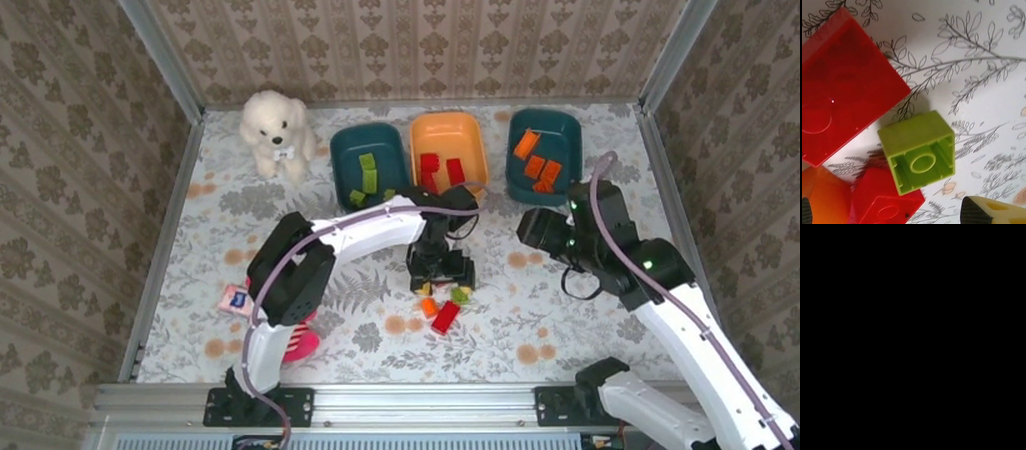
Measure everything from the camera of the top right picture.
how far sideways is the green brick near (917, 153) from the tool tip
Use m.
Right 0.015 m
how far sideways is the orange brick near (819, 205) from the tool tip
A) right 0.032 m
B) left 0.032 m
B
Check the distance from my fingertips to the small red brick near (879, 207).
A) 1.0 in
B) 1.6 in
A
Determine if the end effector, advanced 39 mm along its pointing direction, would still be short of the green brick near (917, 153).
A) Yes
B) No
B
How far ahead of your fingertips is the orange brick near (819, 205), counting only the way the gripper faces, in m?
0.012 m
